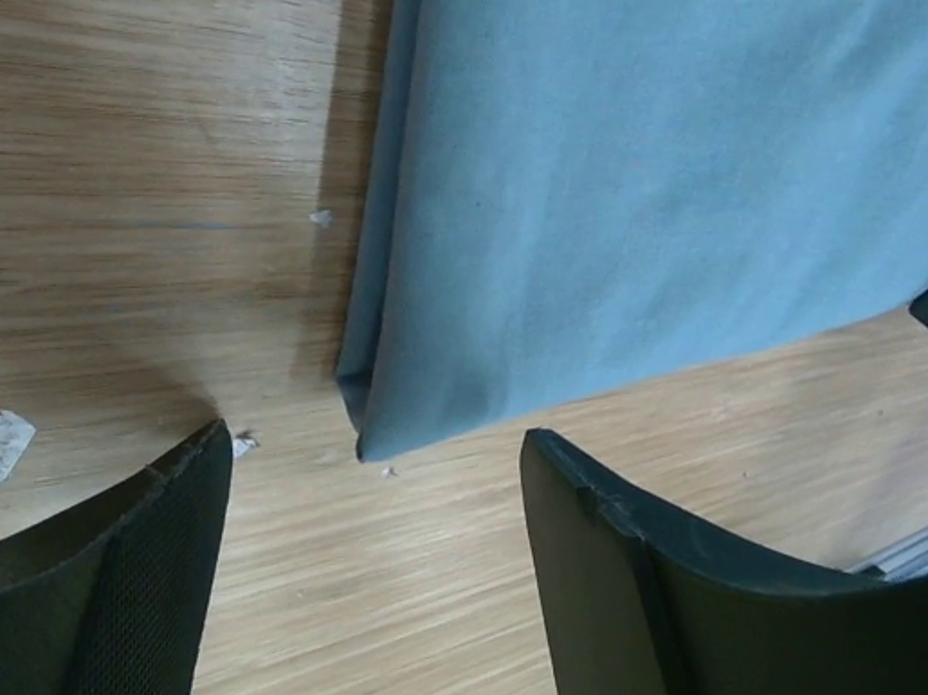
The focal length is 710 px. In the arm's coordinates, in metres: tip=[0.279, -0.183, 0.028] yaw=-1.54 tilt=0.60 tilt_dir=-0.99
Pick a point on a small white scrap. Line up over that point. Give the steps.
Small white scrap: at (4, 434)
Where the gripper would land: (373, 428)
Gap right in the picture: about -0.067 m
Gap up in the picture: about 0.015 m
Picture right, in the arm's axes = (cos(yaw), sin(yaw)) = (cos(-1.54), sin(-1.54)) = (0.031, -1.000)
Picture up, in the arm's axes = (-sin(yaw), cos(yaw)) = (1.000, 0.031)
Move = gap right * picture right + gap up * picture up = -0.067 * (0.031, -1.000) + 0.015 * (1.000, 0.031) = (0.013, 0.067) m
Target = tip + move = (0.279, -0.183) + (0.013, 0.067) = (0.292, -0.116) m
Distance to move = sqrt(0.013^2 + 0.067^2) = 0.068 m
Lined up already (within 0.02 m)? 0.068 >= 0.02, so no
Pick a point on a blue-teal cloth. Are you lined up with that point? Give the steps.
Blue-teal cloth: at (673, 146)
Where the gripper would land: (373, 428)
Gap right in the picture: about 0.078 m
Gap up in the picture: about 0.049 m
Picture right, in the arm's axes = (cos(yaw), sin(yaw)) = (cos(-1.54), sin(-1.54)) = (0.031, -1.000)
Picture up, in the arm's axes = (-sin(yaw), cos(yaw)) = (1.000, 0.031)
Move = gap right * picture right + gap up * picture up = 0.078 * (0.031, -1.000) + 0.049 * (1.000, 0.031) = (0.051, -0.076) m
Target = tip + move = (0.279, -0.183) + (0.051, -0.076) = (0.330, -0.259) m
Distance to move = sqrt(0.051^2 + (-0.076)^2) = 0.092 m
Lined up (within 0.02 m)? 0.092 >= 0.02, so no
